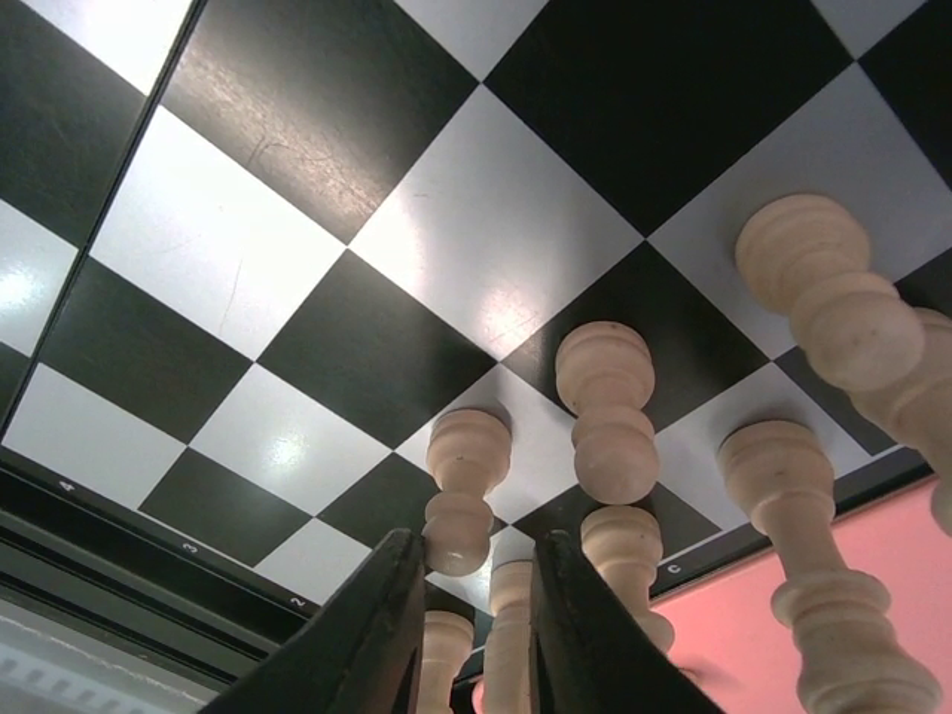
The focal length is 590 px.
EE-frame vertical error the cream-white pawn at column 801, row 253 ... up: 52 mm
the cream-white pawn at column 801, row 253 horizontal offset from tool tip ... right: 40 mm
